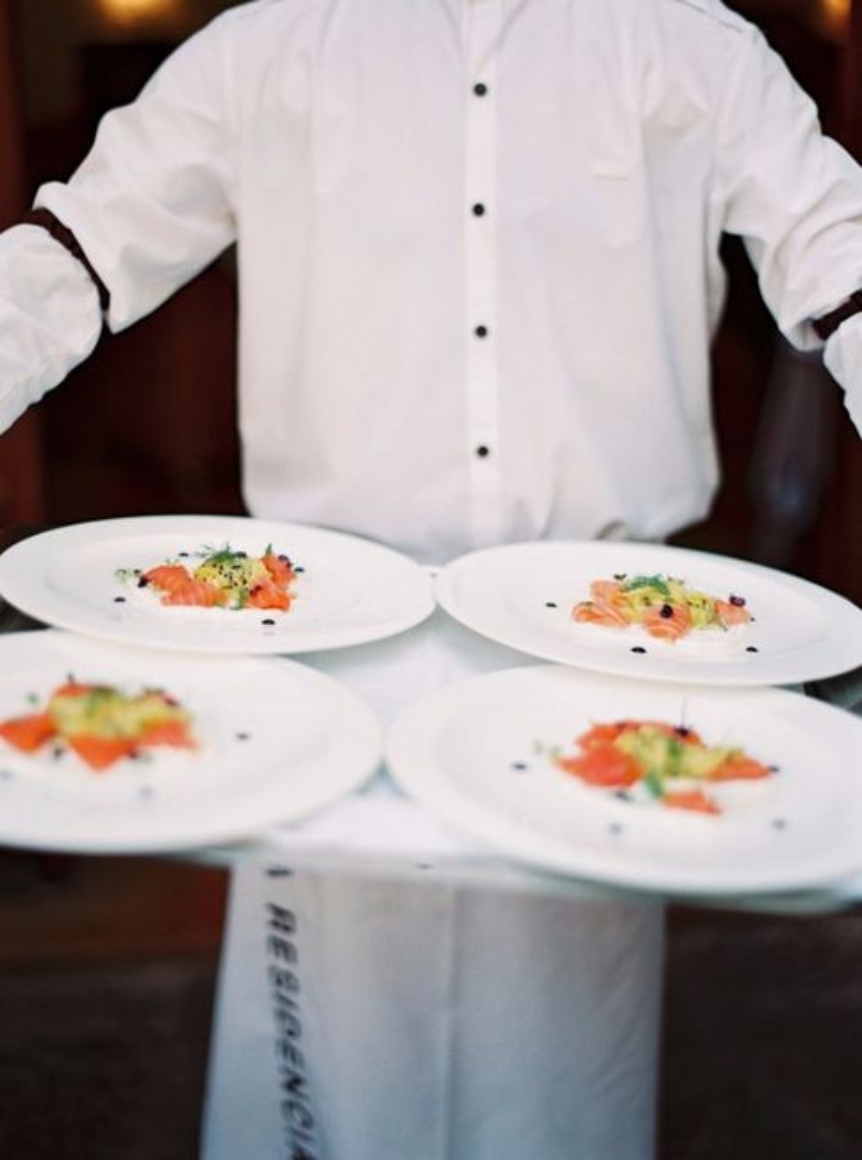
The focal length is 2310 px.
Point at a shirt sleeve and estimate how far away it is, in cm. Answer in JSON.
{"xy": [157, 182], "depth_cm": 193.7}
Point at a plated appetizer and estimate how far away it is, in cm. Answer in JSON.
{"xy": [659, 764], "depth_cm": 147.9}
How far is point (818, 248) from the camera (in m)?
1.88
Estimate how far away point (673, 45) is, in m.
1.92
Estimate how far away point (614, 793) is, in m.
1.47
